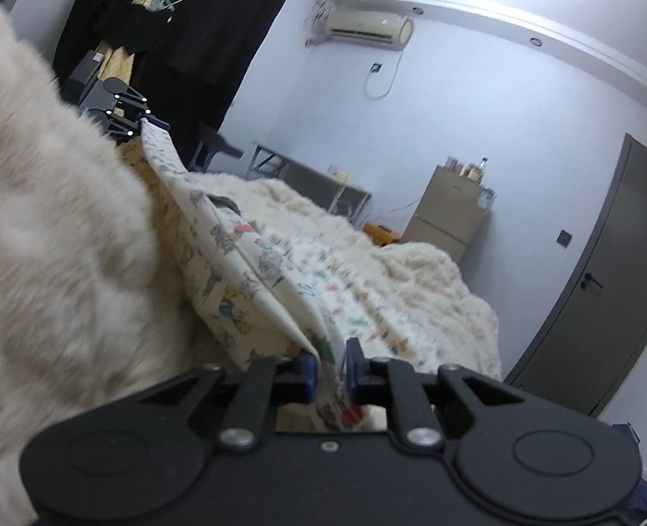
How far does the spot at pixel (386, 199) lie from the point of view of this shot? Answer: 2.427 m
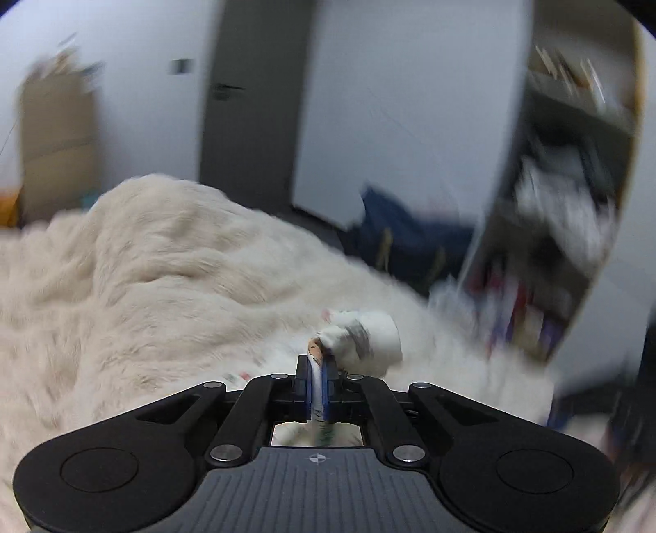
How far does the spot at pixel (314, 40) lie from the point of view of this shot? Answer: 1.756 m
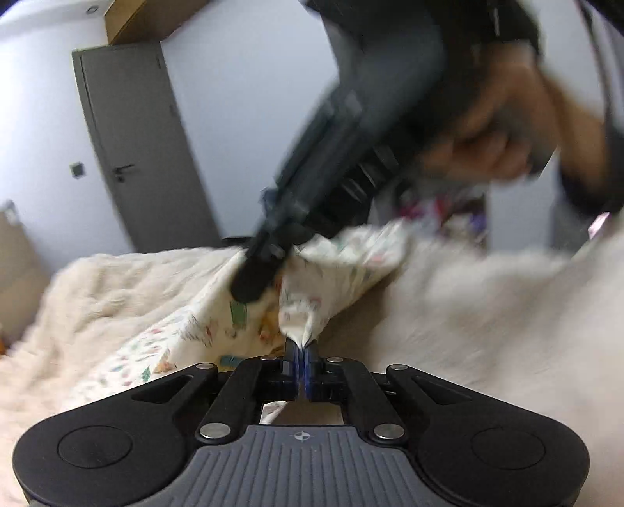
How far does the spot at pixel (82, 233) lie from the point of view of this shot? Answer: 1.592 m
